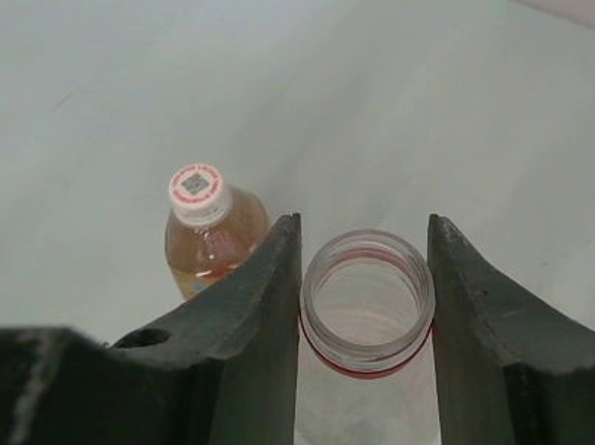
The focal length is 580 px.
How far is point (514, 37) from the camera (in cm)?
63.8
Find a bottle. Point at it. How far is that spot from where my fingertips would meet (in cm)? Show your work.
Where the fingertips would meet: pixel (368, 229), depth: about 14.9 cm
Bottle: pixel (215, 226), depth: about 31.1 cm
Forward = object depth - fingertip depth = 31.1 - 14.9 = 16.2 cm
Right of the fingertips: about -8.3 cm
Down from the fingertips: about 1.7 cm
Total distance = sqrt(forward^2 + right^2 + down^2) = sqrt(16.2^2 + (-8.3)^2 + 1.7^2) = 18.3 cm
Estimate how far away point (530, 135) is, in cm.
55.6
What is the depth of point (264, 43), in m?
0.640
